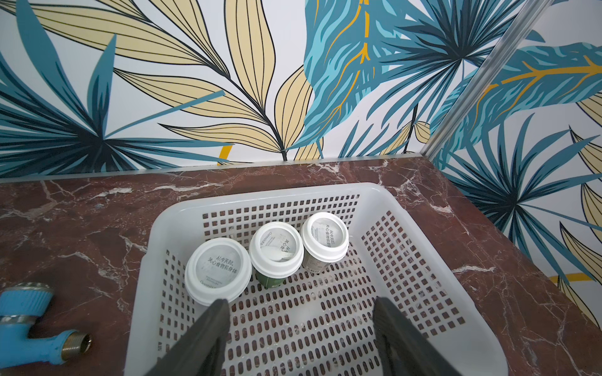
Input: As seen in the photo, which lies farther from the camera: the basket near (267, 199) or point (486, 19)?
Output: That would be point (486, 19).
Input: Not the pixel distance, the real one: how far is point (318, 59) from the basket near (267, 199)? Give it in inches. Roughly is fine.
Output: My estimate is 11 inches.
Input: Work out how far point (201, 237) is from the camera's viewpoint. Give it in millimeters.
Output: Estimated at 282 millimeters.
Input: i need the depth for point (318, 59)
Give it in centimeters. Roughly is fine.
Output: It's 41 centimeters away.
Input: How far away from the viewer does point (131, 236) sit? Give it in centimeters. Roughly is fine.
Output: Somewhere near 32 centimeters.
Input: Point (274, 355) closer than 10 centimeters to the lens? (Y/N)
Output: N
